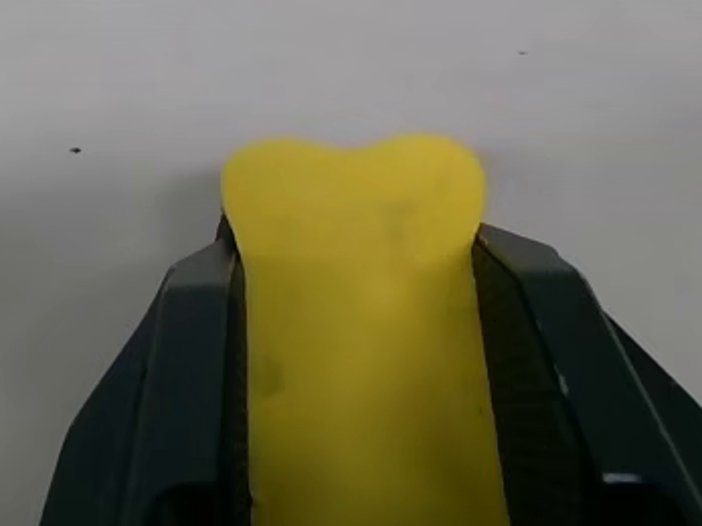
Q: The surface at column 480, row 320 — depth?
A: Approx. 9.2 centimeters.
Q: Could you estimate how far the surface at column 371, row 261 is from the camera?
A: Approx. 9.4 centimeters.
Q: Judge whether the eraser located at column 357, row 373 lies more than 5 centimeters away from the camera. Write 1 for yes and 0 for no.
A: 1
Q: The surface at column 160, row 156 — depth?
A: Approx. 11.6 centimeters.
Q: Please identify which of the surface at column 421, row 375 and the surface at column 670, row 423 is nearest the camera.
A: The surface at column 670, row 423.
Q: Where along the depth axis is the surface at column 332, row 508, counting from the camera?
A: Approx. 8.4 centimeters.
